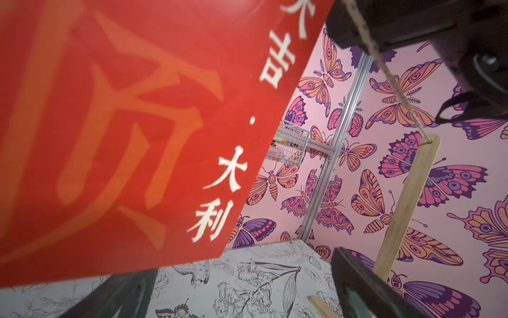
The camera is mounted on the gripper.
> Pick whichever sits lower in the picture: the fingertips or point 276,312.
point 276,312
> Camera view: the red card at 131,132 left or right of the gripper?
left
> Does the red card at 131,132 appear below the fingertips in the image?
no
